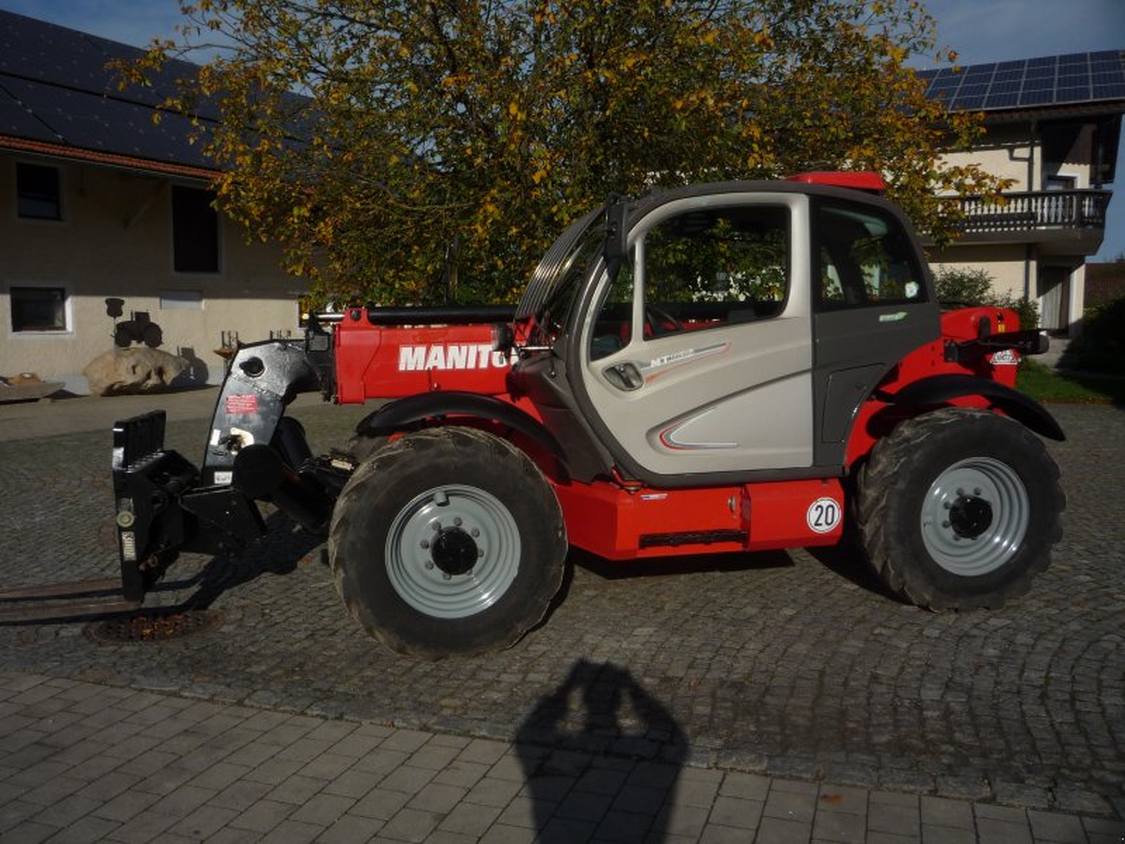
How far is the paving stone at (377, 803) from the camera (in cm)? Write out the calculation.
Opposite edges: (355, 788), (415, 796)
True span ≈ 21.8 cm
Apparent span = sqrt((415 - 355)^2 + (796 - 788)^2) = 61 px
Focal length ≈ 1070 px
Distance from the camera = focal length * true span / apparent span = 1070 * 21.8 / 61 = 382.4 cm
